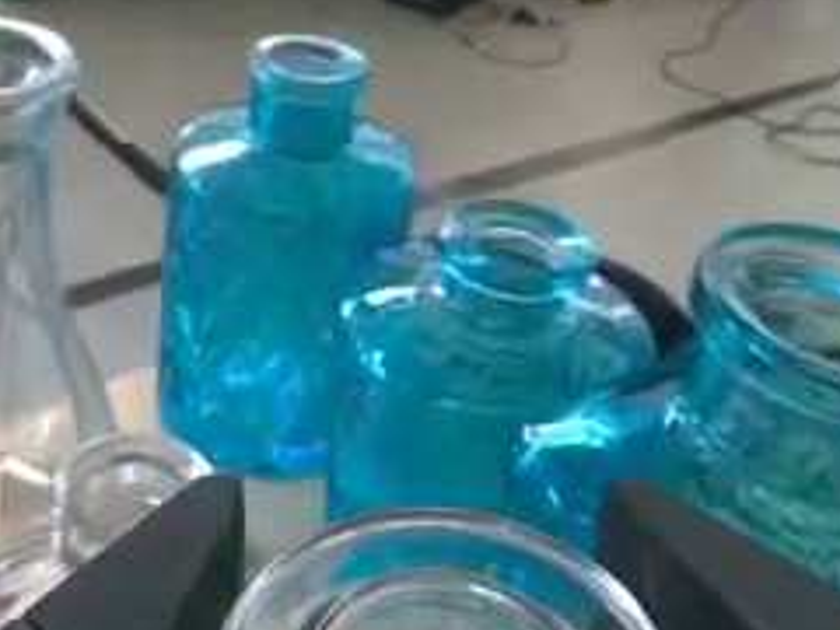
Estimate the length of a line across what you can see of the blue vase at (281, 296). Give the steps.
Actual span ~ 11.2 cm
Edge pixels: (263, 475), (307, 40)
Apparent span = sqrt((307 - 263)**2 + (475 - 40)**2) = 437 px
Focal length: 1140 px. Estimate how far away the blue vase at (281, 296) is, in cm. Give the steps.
Depth = focal length * actual span / apparent span = 1140 * 11.2 / 437 = 29.2 cm
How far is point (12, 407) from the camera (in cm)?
22.9
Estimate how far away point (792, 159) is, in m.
3.118
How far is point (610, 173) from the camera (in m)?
2.883
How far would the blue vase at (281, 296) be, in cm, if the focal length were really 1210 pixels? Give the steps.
Depth = focal length * actual span / apparent span = 1210 * 11.2 / 437 = 31.0 cm
